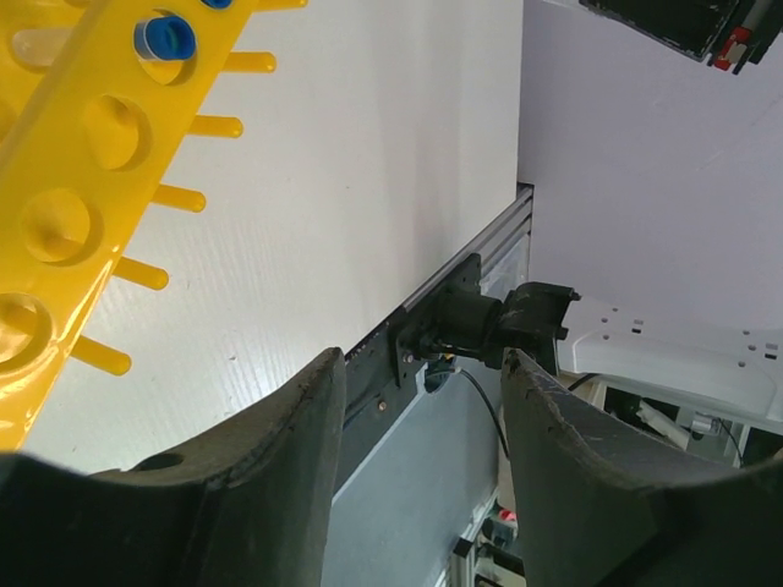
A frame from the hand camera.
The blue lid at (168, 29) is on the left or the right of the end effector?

left

